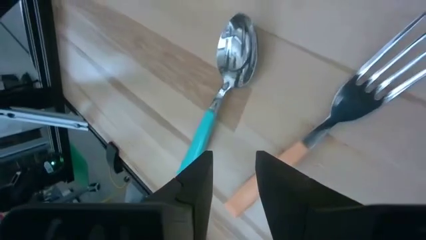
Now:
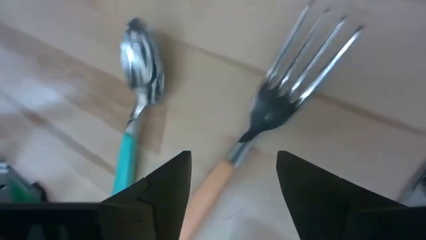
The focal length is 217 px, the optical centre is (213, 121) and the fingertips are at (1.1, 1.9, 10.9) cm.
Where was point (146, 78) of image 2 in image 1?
[239, 64]
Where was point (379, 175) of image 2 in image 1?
out of view
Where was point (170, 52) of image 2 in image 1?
[263, 43]
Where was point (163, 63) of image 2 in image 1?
[258, 53]
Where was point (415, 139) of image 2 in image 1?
out of view
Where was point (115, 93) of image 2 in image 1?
[202, 74]
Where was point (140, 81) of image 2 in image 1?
[233, 66]
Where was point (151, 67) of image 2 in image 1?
[246, 55]
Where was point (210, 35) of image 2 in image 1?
[305, 33]
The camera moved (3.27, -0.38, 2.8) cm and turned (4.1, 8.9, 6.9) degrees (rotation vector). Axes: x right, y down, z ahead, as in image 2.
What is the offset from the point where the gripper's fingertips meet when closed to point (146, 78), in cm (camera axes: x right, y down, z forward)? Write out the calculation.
Match in image 1: (239, 64)
Lens distortion: small
With the camera's turn undone = (239, 64) rotated by (-4.1, -8.9, -6.9) degrees = (199, 80)
Parallax in x = 199 - 146 = 53 px
Pixels from centre = 199 - 213 = -14 px
Depth = (focal length * move right - pixels from centre * move ahead) / parallax = (217 * 3.27 - (-14) * 2.8) / 53 = (709.59 - (-39.2)) / 53 = 748.79 / 53 = 14.1 cm
Right of the camera = (x - centre x) * depth / focal length = (146 - 213) * 14.1 / 217 = -4.4 cm
Down from the camera = (y - centre y) * depth / focal length = (78 - 121) * 14.1 / 217 = -2.8 cm
From the fingertips = (right, down, depth) - fingertips = (-4.4, -2.8, 14.1) - (1.1, 1.9, 10.9) = (-5.5, -4.7, 3.2) cm
Would the fingertips close on that exact spot? no
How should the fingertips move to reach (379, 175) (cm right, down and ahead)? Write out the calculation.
Match in image 1: out of view, so can't triangulate
Depth by eye: about 10.1 cm
Right of the camera = (x - centre x) * depth / focal length = (379 - 213) * 10.1 / 217 = 7.7 cm
Down from the camera = (y - centre y) * depth / focal length = (175 - 121) * 10.1 / 217 = 2.5 cm
From the fingertips = (right, down, depth) - fingertips = (7.7, 2.5, 10.1) - (1.1, 1.9, 10.9) = (6.6, 0.6, -0.8) cm
Would the fingertips close on that exact spot? no
